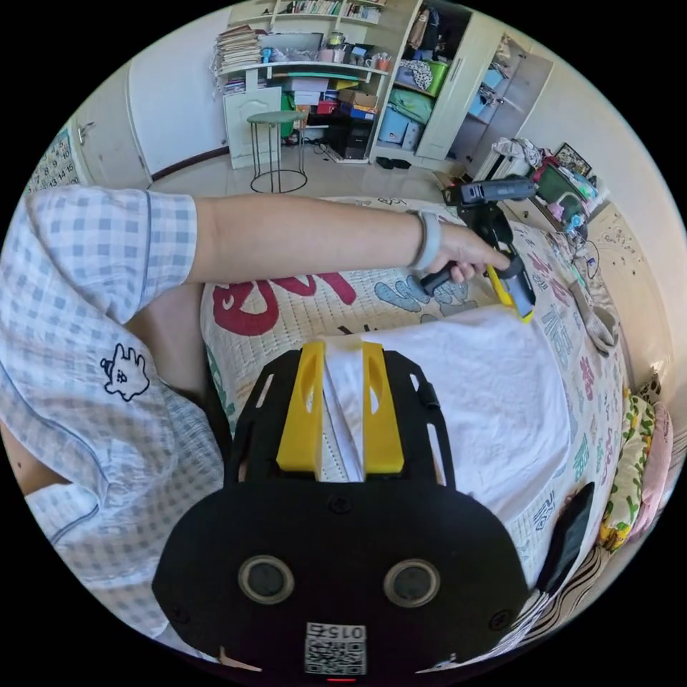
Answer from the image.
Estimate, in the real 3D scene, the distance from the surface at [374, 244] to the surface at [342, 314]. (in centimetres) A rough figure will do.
Close to 7 cm.
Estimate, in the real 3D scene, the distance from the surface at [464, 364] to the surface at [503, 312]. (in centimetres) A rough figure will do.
Close to 11 cm.
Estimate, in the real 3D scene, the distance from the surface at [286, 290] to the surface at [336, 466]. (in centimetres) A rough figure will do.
Close to 17 cm.
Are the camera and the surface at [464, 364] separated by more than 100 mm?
Yep
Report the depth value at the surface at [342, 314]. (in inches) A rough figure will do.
Somewhere near 8 in.
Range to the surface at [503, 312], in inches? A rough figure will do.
It's about 8 in away.
